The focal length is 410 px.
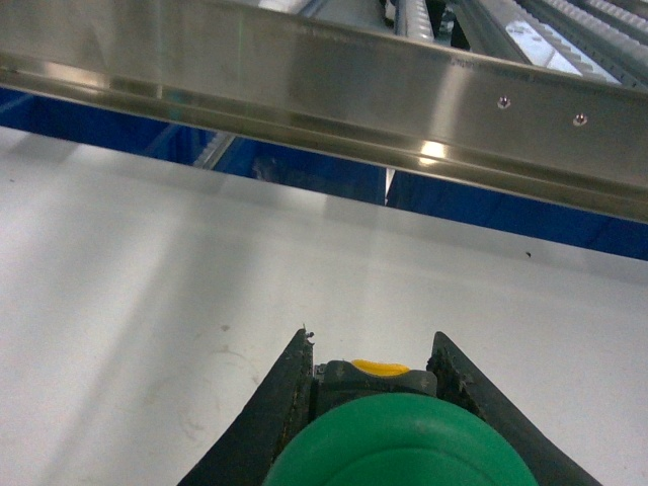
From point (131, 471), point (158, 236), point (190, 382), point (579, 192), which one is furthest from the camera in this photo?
point (158, 236)

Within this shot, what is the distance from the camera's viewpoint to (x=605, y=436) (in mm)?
301

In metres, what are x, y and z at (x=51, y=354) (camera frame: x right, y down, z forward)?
(-0.199, 0.072, 0.284)

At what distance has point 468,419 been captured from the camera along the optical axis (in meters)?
0.07

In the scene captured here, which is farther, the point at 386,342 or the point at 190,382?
the point at 386,342

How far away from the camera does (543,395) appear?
31.6 centimetres

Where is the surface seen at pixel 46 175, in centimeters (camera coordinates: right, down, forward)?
(-27.8, -7.5, 39.0)

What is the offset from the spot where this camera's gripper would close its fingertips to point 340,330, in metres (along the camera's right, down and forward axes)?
(-0.002, 0.040, 0.227)

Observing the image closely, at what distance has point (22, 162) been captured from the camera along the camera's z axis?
39.8 centimetres

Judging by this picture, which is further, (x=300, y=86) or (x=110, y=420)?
(x=300, y=86)

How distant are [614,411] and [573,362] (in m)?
0.04

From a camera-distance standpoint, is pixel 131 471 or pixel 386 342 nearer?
pixel 131 471

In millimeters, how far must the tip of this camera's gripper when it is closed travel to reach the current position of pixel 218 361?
224

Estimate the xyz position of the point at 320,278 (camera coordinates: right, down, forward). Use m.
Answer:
(-0.010, 0.023, 0.357)

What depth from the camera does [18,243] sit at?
338 millimetres

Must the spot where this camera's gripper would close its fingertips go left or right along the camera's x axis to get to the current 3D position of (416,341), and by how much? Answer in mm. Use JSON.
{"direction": "right", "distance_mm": 60}

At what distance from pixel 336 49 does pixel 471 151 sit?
0.13m

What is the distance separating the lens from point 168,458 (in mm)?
252

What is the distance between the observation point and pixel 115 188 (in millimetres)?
391

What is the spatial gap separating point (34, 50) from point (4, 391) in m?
0.25

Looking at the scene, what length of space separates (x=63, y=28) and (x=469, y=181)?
1.068ft

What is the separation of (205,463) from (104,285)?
0.31m

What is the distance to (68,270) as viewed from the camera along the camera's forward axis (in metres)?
0.33

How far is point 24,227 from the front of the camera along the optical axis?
1.145ft

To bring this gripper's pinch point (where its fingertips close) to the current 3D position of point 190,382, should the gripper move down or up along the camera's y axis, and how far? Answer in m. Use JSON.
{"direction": "down", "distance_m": 0.069}

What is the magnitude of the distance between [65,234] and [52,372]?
0.13 metres

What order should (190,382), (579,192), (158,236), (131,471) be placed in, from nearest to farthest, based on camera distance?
(131,471)
(190,382)
(579,192)
(158,236)
